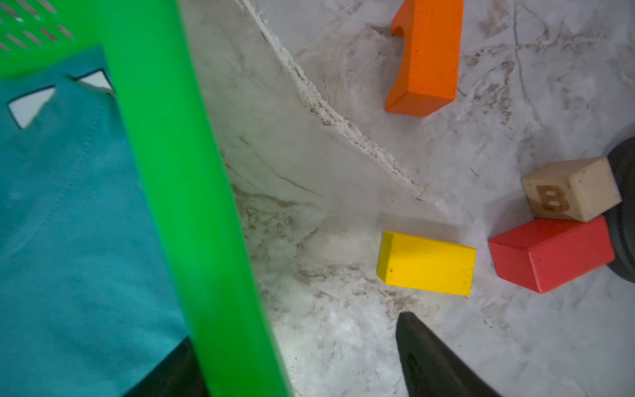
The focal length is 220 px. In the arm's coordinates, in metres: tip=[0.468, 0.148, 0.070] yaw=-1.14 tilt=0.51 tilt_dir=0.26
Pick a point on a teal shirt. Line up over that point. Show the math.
Teal shirt: pixel (68, 223)
Spot straight below the gripper: (307, 282)
Offset right in the picture ≈ -0.126 m
Offset up in the picture ≈ 0.038 m
Picture right, in the arm's axes = (cos(yaw), sin(yaw)) = (cos(-1.14), sin(-1.14)) = (0.418, -0.909)
Picture up, in the arm's axes = (-sin(yaw), cos(yaw)) = (0.909, 0.418)
Move = offset right × picture right + offset up × picture up = -0.126 × (0.418, -0.909) + 0.038 × (0.909, 0.418) = (-0.018, 0.130) m
Goal = tip + move = (0.468, 0.148) + (-0.018, 0.130) = (0.450, 0.278) m
Length of the move = √((-0.018)² + 0.130²) = 0.131 m
Lined up before moving (within 0.02 m)? 0.131 ≥ 0.02, so no
